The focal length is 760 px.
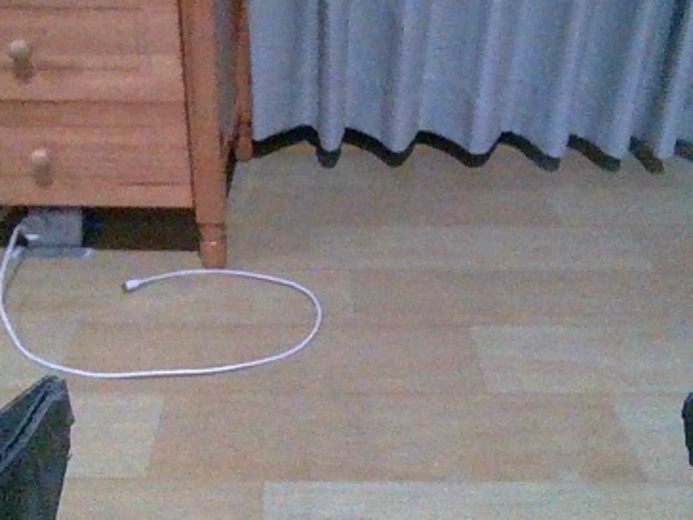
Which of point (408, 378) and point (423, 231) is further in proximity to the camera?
point (423, 231)

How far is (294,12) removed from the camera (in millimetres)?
1195

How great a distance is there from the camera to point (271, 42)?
4.008ft

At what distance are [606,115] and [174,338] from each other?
809 millimetres

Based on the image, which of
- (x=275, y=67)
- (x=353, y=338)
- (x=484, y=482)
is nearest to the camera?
(x=484, y=482)

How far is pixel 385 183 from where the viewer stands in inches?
52.41

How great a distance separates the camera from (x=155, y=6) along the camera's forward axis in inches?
35.05

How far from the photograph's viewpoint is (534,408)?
89.4 cm

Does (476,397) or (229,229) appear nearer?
(476,397)

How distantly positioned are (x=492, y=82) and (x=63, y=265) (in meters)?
0.735

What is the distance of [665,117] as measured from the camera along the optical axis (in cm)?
127.3

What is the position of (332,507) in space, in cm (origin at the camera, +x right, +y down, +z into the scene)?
(-1.5, 24.7, 76.5)

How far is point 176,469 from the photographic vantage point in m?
0.796

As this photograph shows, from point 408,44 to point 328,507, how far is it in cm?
73.9

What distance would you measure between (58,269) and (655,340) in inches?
32.72

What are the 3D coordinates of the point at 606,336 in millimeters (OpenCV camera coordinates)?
(336, 98, 1000)

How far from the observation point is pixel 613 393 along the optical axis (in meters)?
0.918

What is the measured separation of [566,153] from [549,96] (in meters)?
0.199

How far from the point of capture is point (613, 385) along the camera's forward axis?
0.927 meters

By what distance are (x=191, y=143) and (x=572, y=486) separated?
61.7 centimetres

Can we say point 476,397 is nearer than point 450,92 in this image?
Yes

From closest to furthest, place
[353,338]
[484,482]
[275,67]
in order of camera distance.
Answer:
[484,482]
[353,338]
[275,67]

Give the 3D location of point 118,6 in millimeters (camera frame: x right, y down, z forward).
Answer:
(-274, -305, 889)
